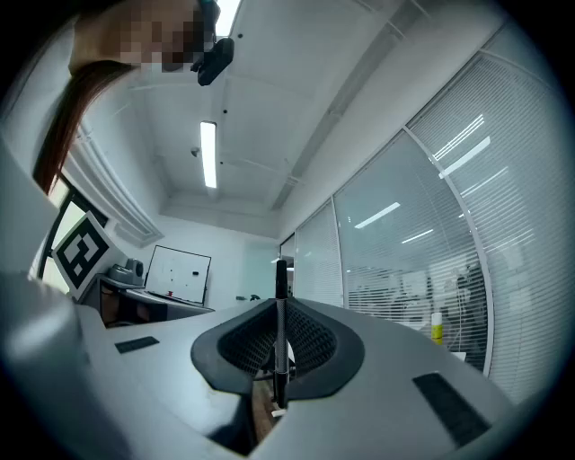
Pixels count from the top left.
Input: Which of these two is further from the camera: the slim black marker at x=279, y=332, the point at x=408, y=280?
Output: point at x=408, y=280
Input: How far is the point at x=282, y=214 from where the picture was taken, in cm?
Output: 344.2
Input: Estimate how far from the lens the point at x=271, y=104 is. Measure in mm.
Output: 1540
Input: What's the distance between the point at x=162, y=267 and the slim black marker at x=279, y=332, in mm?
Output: 3050
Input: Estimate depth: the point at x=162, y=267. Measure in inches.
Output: 77.4
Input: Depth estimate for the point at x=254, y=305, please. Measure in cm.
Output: 9.4
